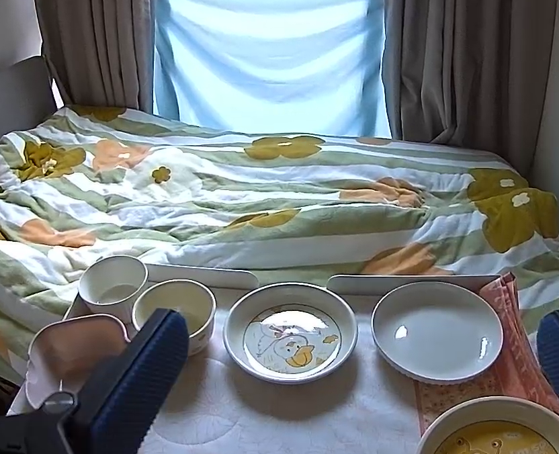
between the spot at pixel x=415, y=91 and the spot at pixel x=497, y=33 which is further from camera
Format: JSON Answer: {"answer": "spot at pixel x=415, y=91"}
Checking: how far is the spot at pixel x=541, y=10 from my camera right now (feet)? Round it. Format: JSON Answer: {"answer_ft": 4}
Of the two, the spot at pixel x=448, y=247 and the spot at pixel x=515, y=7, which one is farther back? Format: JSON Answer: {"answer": "spot at pixel x=515, y=7"}
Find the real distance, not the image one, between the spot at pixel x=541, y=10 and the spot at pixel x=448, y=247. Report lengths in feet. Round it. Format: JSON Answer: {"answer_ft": 3}
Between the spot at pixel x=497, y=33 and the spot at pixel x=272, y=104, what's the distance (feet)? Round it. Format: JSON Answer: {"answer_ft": 3}
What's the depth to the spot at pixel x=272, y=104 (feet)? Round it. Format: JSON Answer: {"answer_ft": 6}
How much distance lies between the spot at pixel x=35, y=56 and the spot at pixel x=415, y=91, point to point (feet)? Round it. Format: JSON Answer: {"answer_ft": 5}
